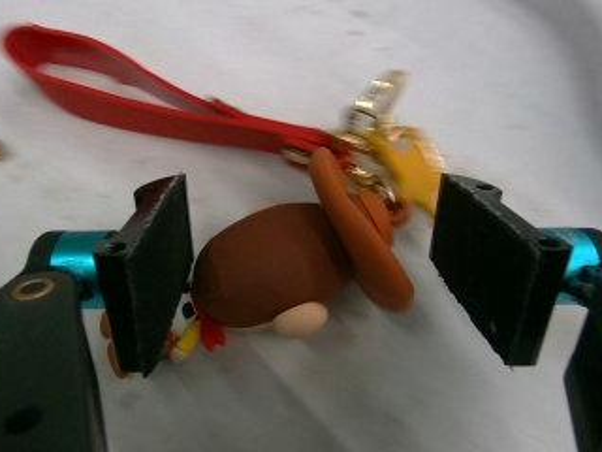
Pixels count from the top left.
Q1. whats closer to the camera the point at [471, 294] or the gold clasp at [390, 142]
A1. point at [471, 294]

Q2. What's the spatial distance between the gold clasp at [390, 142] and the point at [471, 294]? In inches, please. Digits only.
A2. 1.8

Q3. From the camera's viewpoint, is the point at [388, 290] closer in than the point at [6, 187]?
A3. yep

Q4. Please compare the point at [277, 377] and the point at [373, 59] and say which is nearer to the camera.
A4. point at [277, 377]

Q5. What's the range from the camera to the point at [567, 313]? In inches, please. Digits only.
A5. 4.3

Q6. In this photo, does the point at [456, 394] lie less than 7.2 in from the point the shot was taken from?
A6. yep

